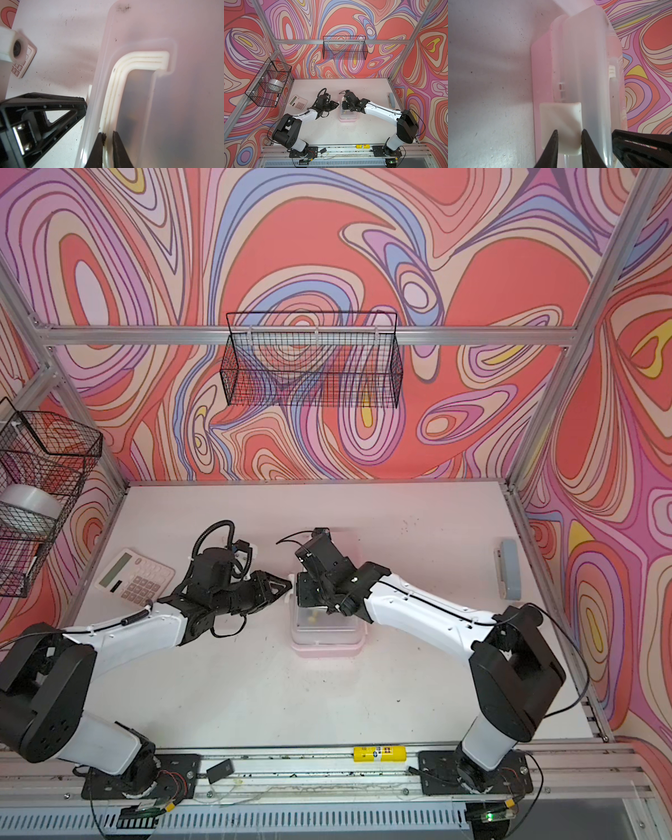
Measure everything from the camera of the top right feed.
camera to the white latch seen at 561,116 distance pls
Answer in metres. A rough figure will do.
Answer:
0.09
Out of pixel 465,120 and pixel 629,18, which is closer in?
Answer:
pixel 465,120
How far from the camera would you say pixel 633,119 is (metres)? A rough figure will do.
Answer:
0.57
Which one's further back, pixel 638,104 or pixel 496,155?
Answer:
pixel 638,104
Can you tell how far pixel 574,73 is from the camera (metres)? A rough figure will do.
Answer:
0.11
